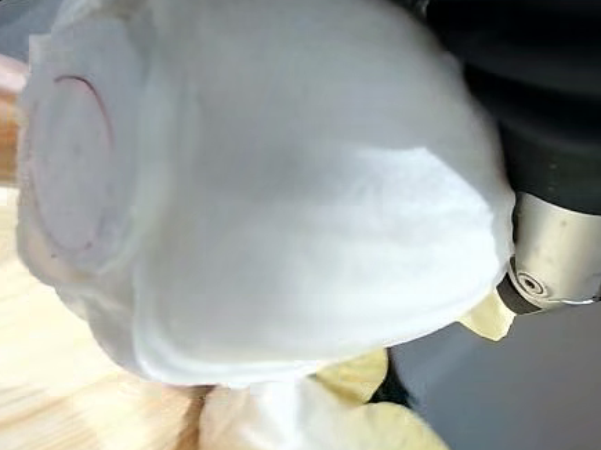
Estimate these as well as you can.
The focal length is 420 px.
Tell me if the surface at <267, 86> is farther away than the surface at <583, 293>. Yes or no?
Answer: No
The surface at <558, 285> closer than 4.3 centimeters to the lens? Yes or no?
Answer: No
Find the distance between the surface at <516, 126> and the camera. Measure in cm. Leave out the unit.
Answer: 6.1
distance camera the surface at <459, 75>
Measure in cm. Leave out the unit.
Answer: 6.2
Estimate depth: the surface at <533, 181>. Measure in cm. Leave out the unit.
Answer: 6.6
